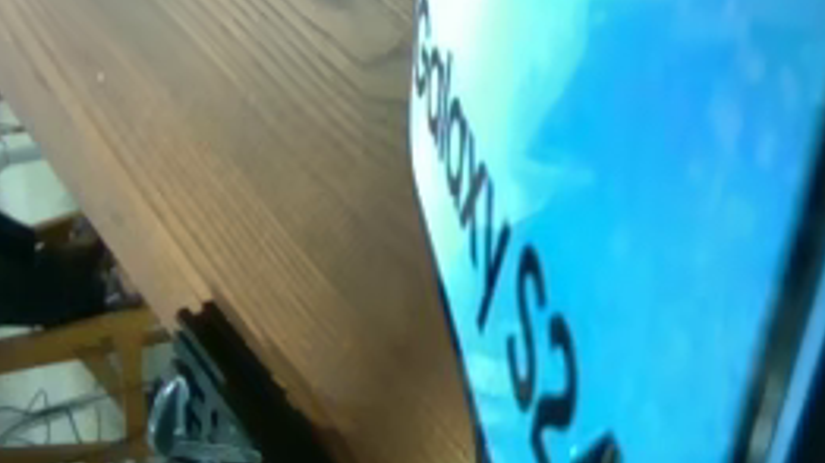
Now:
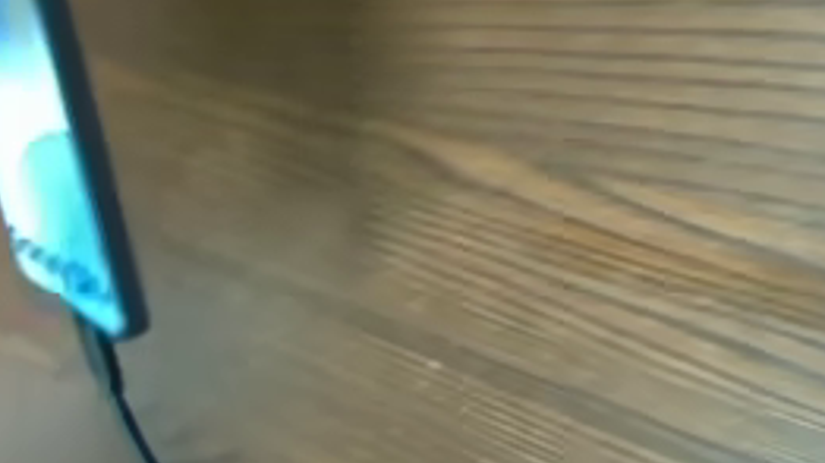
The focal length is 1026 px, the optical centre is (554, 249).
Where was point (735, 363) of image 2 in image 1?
out of view
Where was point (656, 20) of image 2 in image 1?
out of view
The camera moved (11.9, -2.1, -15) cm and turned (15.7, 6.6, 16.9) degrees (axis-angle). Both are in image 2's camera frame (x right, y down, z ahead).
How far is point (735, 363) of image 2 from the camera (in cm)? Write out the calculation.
Match in image 1: out of view, so can't triangulate
Depth by eye ≈ 30.2 cm
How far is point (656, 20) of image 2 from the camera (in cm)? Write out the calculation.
Match in image 1: out of view, so can't triangulate
Depth by eye ≈ 29.1 cm
